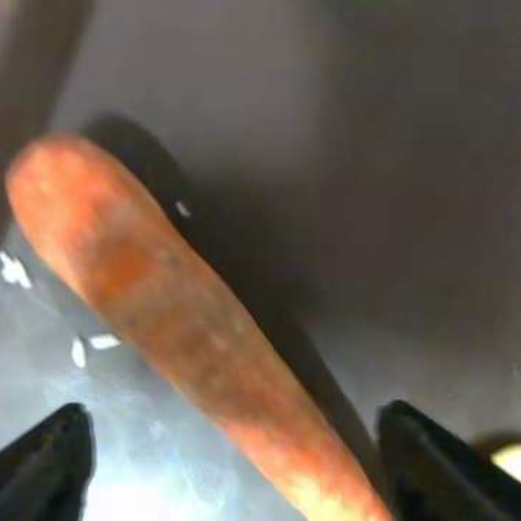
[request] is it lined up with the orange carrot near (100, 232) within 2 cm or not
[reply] No.
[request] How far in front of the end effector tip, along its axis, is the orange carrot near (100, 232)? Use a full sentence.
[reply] Moving straight along its axis, the tool tip reaches the level of the orange carrot near (100, 232) after 1.7 cm.
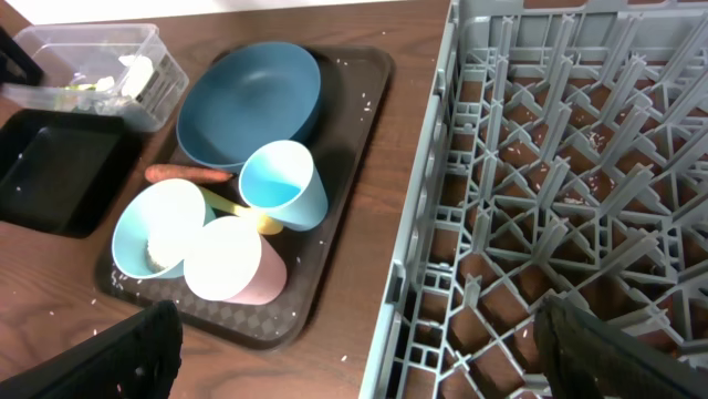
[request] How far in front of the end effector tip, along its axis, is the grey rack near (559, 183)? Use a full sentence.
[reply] Moving straight along its axis, the tool tip reaches the level of the grey rack near (559, 183) after 20.3 cm.
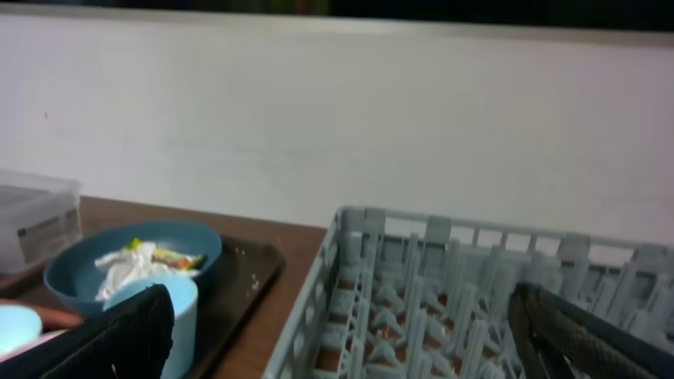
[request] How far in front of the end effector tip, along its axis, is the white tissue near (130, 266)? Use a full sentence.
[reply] Moving straight along its axis, the tool tip reaches the level of the white tissue near (130, 266) after 27.5 cm.
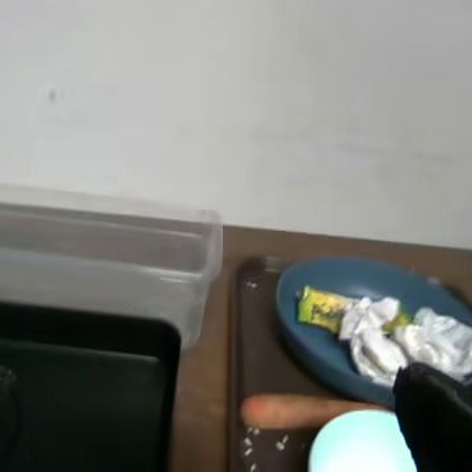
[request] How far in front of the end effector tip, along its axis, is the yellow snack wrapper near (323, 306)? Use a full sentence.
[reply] Moving straight along its axis, the tool tip reaches the level of the yellow snack wrapper near (323, 306) after 32.4 cm.
